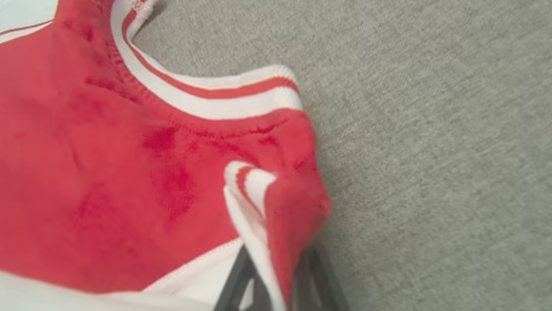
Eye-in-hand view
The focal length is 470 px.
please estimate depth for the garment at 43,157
16.7 centimetres or so.
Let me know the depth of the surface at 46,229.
Its depth is about 14.8 centimetres.
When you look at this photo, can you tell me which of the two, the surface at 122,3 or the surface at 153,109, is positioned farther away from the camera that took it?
The surface at 122,3 is the farther one.
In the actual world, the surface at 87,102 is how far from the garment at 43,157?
Straight line: 2.6 centimetres.
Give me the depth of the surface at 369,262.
Approximately 10.9 centimetres.
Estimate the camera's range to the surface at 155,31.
21.4 centimetres, roughly.
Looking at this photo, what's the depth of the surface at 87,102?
That's 16.7 centimetres.
